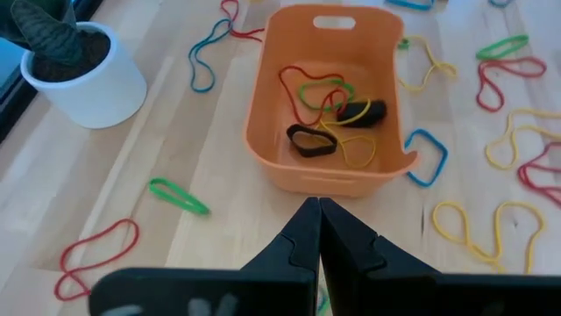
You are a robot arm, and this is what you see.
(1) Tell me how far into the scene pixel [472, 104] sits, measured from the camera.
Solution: Roughly 339 mm.
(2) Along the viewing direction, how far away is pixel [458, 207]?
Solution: Roughly 280 mm.
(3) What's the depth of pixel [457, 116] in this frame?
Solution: Roughly 331 mm.
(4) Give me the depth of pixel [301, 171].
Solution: Roughly 225 mm.
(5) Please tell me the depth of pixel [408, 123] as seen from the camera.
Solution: Roughly 329 mm.
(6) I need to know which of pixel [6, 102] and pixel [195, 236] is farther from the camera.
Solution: Pixel [6, 102].
